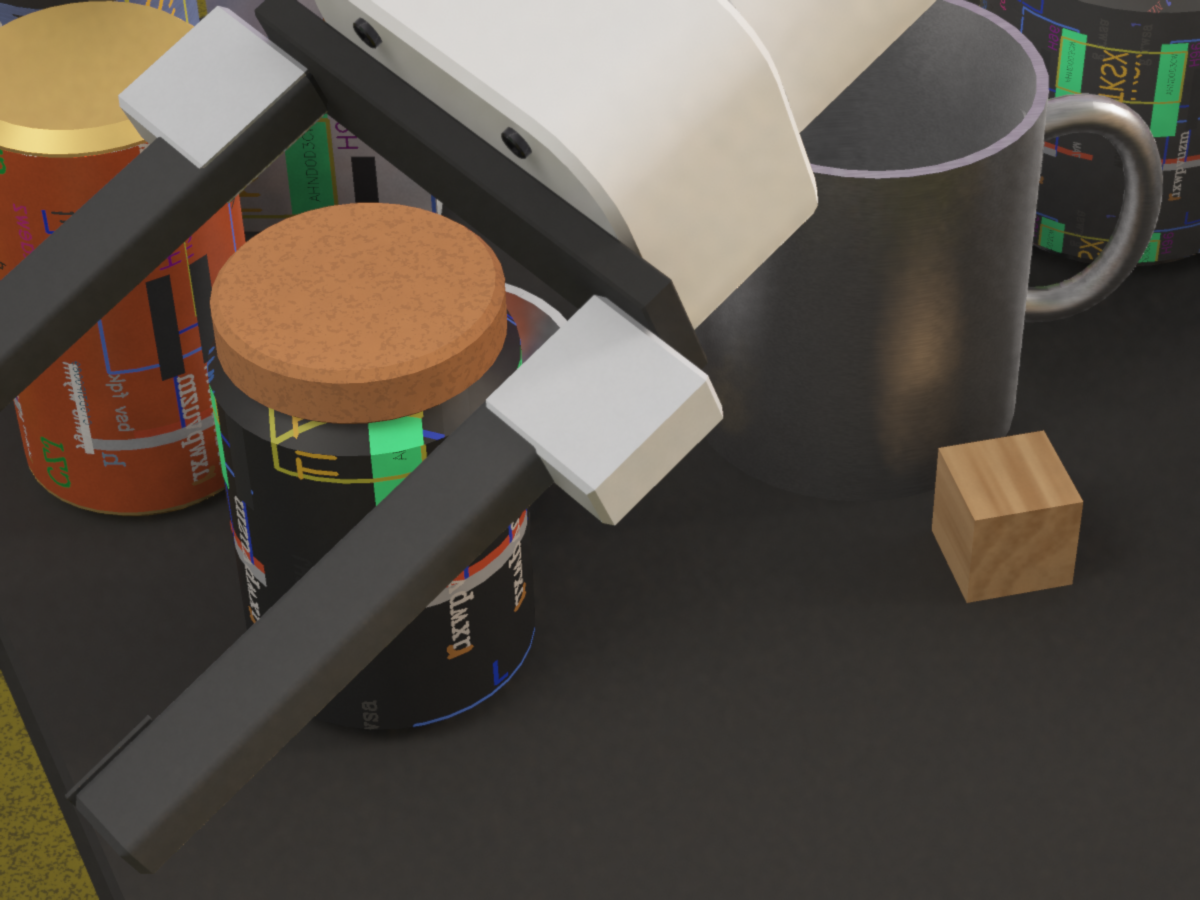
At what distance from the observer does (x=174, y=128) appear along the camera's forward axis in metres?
0.403

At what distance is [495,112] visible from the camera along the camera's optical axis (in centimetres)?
36.2

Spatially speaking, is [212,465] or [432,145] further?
[212,465]

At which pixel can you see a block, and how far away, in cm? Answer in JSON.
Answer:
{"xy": [1006, 516], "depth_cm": 64.1}

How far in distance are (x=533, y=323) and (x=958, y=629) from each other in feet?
0.494

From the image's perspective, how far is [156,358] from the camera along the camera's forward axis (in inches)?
25.68

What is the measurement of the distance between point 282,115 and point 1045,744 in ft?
0.965

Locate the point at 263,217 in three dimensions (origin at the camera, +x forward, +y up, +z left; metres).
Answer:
(0.781, 0.070, 0.101)

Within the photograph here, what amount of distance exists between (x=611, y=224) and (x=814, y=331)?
0.298m

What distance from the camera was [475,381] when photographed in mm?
572

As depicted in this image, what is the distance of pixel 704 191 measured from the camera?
0.368m

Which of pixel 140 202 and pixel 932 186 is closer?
pixel 140 202

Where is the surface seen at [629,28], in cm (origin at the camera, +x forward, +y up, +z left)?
(35.9, 5.8, -0.4)

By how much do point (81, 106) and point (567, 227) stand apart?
28.2 cm

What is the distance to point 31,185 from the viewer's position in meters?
0.616

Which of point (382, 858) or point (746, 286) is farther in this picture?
point (746, 286)

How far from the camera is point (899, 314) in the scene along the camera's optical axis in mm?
647

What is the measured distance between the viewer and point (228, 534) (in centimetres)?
68.3

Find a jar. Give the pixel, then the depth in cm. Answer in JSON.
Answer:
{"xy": [351, 415], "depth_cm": 56.1}
